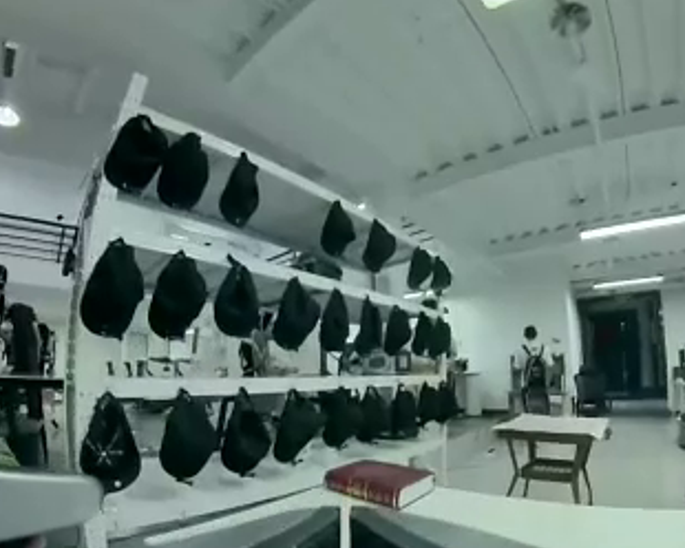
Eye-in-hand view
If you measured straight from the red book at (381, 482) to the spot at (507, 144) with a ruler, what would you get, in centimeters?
About 285.5 centimeters
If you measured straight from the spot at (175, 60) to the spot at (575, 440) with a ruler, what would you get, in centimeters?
About 329.0 centimeters
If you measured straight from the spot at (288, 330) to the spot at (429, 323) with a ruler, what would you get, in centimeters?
About 100.6 centimeters
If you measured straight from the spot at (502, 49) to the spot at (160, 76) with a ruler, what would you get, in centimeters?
About 206.2 centimeters
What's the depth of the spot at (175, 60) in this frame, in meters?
About 1.773 meters
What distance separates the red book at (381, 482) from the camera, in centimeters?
About 60.9 centimeters
